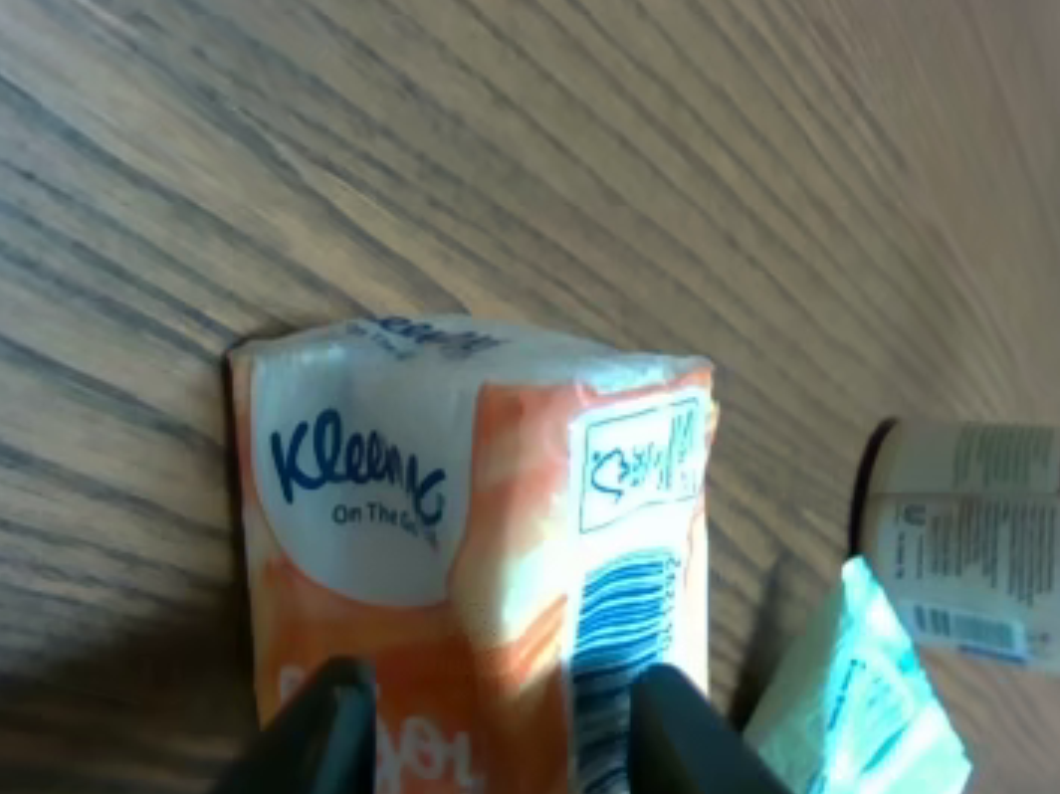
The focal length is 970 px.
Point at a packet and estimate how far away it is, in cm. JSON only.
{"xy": [476, 449], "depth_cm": 8.8}
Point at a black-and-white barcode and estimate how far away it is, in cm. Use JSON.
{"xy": [628, 589], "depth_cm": 9.2}
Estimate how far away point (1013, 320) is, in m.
0.414
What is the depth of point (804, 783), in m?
0.205
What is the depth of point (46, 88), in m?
0.098
